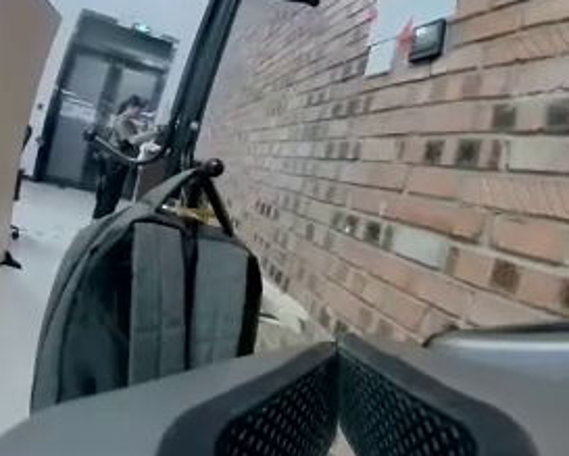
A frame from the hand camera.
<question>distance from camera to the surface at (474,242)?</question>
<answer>Roughly 42.8 centimetres.</answer>
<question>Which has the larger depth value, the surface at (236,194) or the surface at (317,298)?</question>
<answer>The surface at (236,194).</answer>
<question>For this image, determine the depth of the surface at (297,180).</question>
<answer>Roughly 99.3 centimetres.</answer>
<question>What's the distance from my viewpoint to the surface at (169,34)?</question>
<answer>Roughly 426.8 centimetres.</answer>
